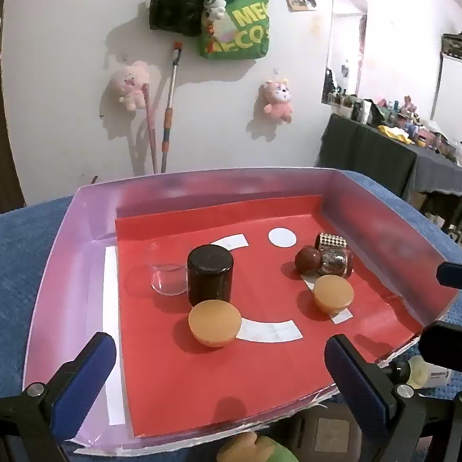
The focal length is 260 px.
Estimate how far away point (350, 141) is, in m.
1.181
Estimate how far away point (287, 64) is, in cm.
102.6
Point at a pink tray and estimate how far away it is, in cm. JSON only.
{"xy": [391, 248], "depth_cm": 23.3}
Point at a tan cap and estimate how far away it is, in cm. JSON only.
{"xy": [215, 322], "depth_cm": 17.7}
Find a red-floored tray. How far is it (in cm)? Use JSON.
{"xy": [183, 385], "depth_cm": 15.5}
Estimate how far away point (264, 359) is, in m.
0.173
